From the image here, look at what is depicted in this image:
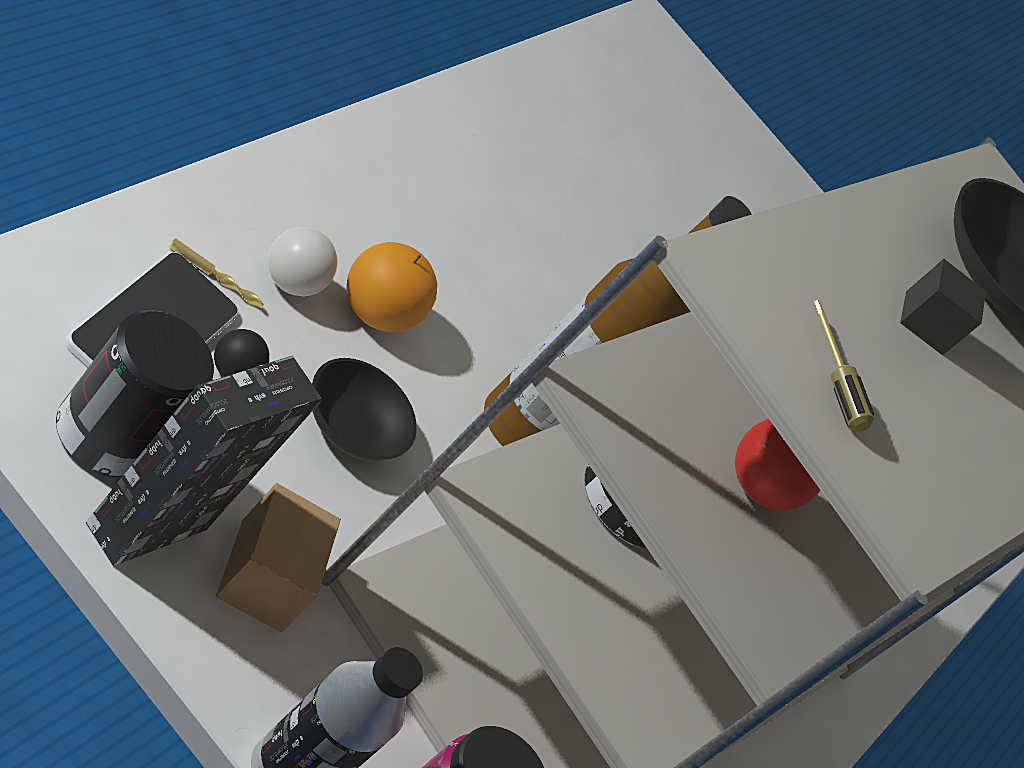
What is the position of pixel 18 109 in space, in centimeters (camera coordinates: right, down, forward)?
(-72.1, -40.1, 295.1)

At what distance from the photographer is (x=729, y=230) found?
129.5cm

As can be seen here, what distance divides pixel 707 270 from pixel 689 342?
0.191 metres

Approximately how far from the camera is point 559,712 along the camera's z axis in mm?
1548

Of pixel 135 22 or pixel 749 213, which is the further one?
pixel 135 22

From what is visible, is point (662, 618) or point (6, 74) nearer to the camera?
point (662, 618)

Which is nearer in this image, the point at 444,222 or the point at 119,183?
the point at 444,222

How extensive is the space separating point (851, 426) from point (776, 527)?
0.518 feet

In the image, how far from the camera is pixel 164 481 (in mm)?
1346

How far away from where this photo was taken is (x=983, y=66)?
16.185 feet

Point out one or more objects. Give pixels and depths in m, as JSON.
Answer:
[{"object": "screwdriver", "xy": [847, 384], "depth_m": 1.244}, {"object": "can", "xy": [132, 390], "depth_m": 1.377}]

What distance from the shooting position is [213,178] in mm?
1694

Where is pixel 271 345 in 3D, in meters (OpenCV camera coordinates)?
(-0.193, -0.031, 1.619)

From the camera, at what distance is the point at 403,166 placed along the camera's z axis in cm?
185.1

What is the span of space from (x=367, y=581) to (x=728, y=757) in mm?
351

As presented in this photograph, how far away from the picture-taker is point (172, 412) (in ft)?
4.579

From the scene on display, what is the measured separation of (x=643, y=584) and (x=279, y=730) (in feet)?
0.962

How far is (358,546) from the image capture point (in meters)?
1.470
